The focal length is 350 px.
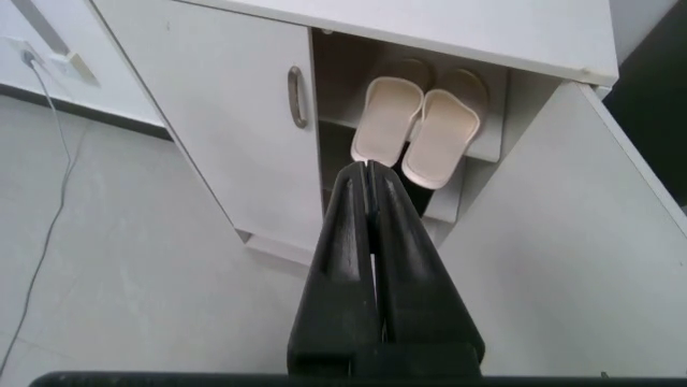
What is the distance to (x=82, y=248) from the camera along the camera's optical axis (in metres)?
1.159

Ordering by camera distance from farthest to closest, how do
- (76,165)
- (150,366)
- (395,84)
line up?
1. (76,165)
2. (150,366)
3. (395,84)

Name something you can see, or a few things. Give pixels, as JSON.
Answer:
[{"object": "white slippers", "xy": [440, 138]}]

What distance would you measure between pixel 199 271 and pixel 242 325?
22.7 cm

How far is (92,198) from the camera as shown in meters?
1.259

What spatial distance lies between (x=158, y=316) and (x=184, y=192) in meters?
0.418

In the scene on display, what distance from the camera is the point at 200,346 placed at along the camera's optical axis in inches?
39.05

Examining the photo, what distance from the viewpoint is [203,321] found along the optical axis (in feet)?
3.348

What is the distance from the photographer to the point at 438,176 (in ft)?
1.712

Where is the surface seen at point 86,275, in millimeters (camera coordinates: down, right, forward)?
(263, -810, 1108)

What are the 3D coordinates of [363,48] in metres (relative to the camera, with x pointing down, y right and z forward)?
(-0.280, 0.044, 0.679)

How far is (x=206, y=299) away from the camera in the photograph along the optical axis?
105.3cm

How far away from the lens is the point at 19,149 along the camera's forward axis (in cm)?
136.3

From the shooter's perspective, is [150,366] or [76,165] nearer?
[150,366]

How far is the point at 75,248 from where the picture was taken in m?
1.160

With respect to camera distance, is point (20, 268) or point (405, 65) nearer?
point (405, 65)

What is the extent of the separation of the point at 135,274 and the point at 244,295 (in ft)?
1.191

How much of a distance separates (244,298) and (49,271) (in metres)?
0.657
